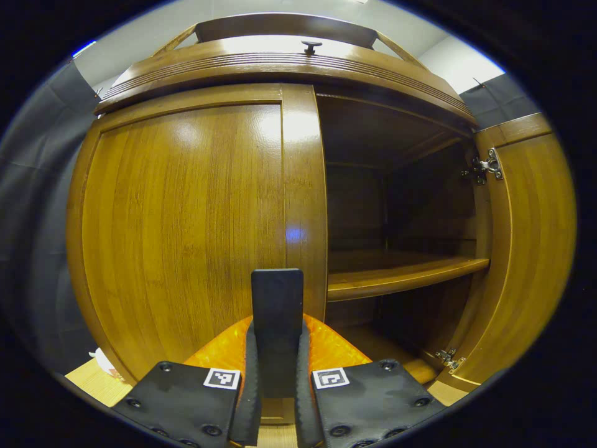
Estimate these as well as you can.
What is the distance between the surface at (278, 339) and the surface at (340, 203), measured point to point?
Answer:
~46.9 centimetres
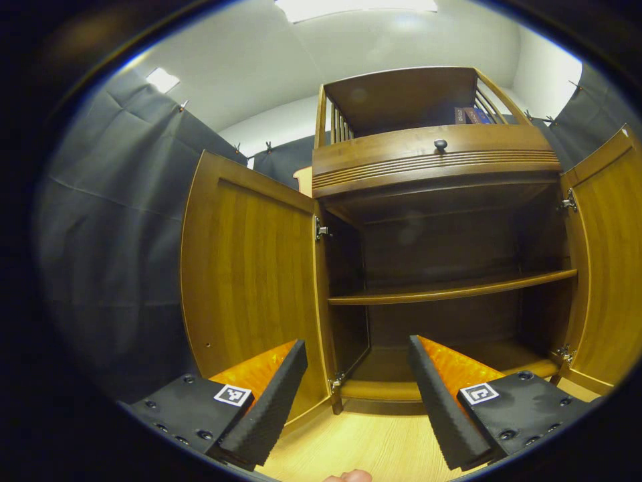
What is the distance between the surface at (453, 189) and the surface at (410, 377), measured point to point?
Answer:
~53.0 centimetres
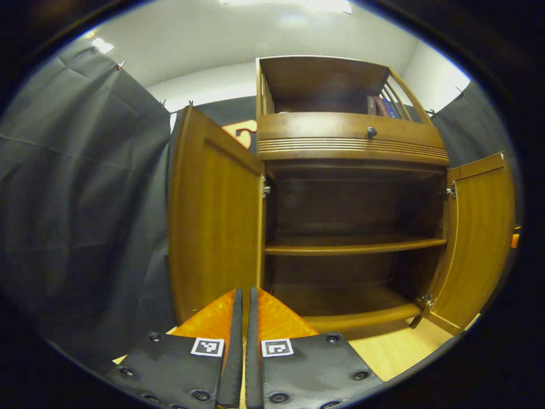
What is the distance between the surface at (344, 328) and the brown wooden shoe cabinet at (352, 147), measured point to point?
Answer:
~54.5 centimetres
